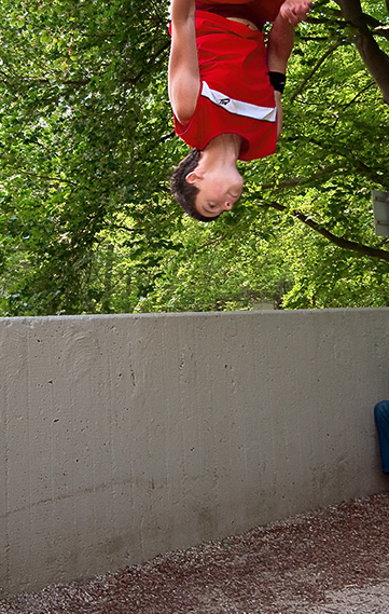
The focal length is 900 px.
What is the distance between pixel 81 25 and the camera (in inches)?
279

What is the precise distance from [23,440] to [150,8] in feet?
12.9

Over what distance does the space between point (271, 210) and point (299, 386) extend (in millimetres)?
5911

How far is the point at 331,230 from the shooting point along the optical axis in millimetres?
11559

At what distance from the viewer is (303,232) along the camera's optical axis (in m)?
13.7

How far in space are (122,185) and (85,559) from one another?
3580mm

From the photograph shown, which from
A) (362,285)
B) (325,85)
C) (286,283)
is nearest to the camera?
(325,85)

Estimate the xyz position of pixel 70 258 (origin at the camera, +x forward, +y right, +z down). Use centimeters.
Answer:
(755, -103, -41)

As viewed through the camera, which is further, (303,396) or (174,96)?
(303,396)

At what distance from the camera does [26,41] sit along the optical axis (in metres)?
8.01

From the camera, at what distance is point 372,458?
5.81m

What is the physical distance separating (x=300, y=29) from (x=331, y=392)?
5180mm

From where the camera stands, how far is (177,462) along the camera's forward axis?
4663mm

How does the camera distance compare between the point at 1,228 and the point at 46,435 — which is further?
the point at 1,228

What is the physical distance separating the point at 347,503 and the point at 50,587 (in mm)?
2166

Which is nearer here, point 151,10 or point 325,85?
point 151,10

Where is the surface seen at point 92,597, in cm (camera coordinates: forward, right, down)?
(404, -44, 126)

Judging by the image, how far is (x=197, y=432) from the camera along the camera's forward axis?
4.77 meters

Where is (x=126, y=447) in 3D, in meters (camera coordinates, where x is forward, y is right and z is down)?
(4.43, -0.33, 0.67)

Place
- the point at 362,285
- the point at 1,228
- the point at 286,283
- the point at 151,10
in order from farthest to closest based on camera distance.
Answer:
the point at 286,283, the point at 362,285, the point at 1,228, the point at 151,10

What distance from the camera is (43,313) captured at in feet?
23.7

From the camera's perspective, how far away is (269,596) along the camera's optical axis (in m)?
4.09

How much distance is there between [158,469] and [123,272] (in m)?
9.90
